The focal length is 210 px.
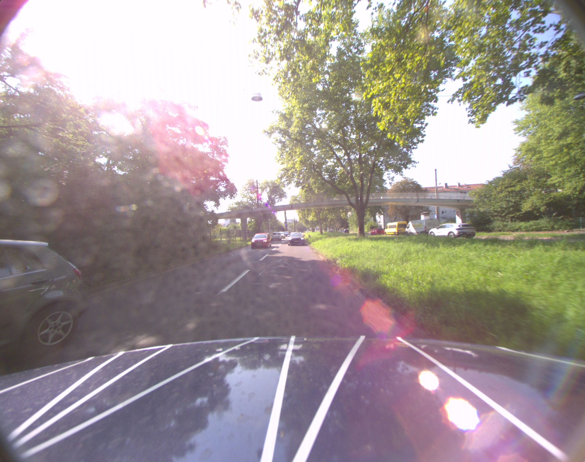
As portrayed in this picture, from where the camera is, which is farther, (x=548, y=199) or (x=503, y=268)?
(x=548, y=199)

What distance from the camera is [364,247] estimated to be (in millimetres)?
10847

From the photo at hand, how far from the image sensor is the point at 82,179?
5.68 meters

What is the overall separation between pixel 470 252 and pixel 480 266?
10.0ft

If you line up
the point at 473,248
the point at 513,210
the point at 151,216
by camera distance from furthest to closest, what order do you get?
the point at 513,210 > the point at 473,248 > the point at 151,216

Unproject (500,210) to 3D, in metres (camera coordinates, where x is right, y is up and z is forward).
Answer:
(24.95, 2.71, 24.84)

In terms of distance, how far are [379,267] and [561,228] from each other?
26.2m

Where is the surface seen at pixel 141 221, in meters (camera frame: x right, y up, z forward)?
(-5.74, 0.46, 7.77)

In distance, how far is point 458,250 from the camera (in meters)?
8.24

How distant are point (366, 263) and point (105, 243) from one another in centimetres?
858

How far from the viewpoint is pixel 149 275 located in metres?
7.99

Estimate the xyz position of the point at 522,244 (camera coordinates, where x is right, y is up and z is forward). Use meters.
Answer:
(8.22, -0.41, 7.37)

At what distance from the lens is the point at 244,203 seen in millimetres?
38663

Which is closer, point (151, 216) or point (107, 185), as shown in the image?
point (107, 185)

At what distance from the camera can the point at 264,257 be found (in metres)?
13.1

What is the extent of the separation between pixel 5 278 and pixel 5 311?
67 centimetres

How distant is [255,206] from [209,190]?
23540 mm

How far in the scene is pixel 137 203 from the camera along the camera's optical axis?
756cm

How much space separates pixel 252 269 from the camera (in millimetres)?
9417

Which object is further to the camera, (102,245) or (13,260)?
(102,245)

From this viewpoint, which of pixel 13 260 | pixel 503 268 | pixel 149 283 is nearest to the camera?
pixel 13 260

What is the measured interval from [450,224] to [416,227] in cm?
1614

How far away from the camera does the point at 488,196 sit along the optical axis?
2559cm
